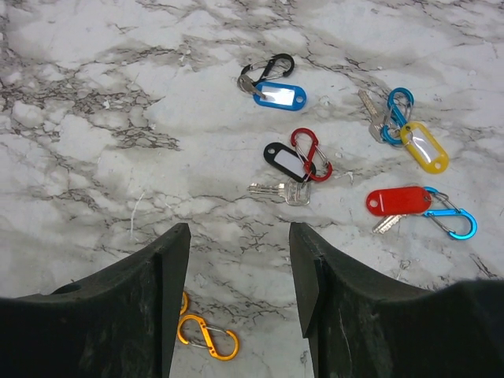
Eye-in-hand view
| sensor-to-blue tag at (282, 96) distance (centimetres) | 28.0 |
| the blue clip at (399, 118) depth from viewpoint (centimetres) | 26.2 |
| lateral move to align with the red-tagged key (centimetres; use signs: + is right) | +13.1 |
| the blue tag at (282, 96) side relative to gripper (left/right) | right |
